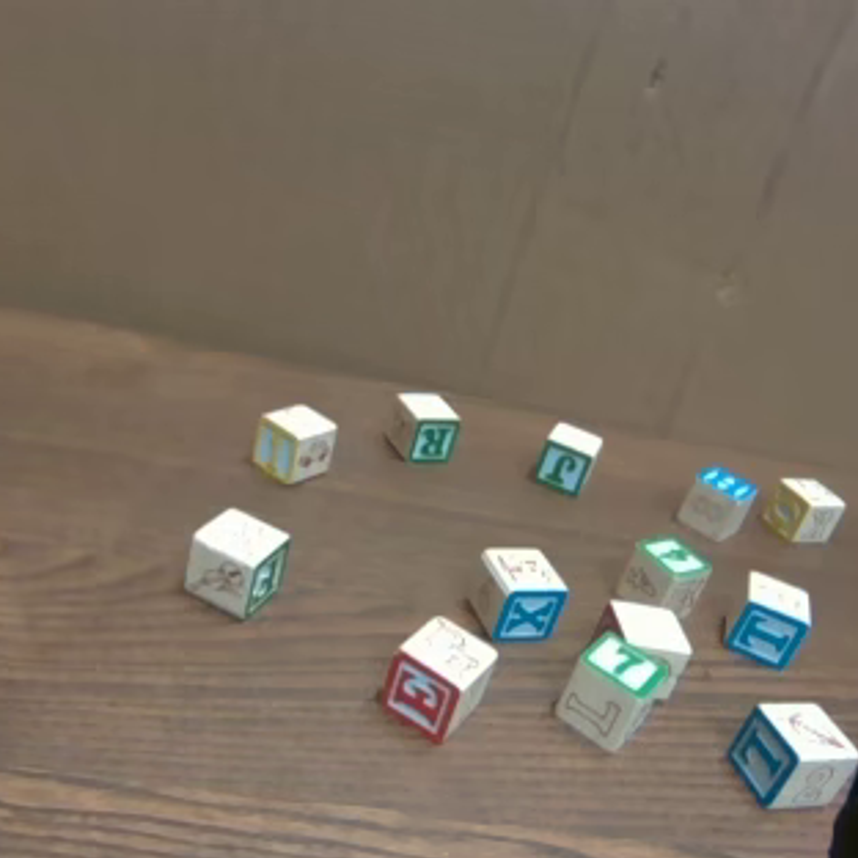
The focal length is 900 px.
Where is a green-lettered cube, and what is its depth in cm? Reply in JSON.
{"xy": [669, 573], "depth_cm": 42.9}
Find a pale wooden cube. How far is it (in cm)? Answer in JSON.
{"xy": [295, 435], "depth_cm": 45.8}
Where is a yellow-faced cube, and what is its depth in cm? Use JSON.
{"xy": [804, 512], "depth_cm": 54.0}
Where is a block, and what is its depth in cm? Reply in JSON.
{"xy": [790, 754], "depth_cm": 33.8}
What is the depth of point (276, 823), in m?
0.291
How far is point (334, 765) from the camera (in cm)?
31.8
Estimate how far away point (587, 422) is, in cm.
64.9
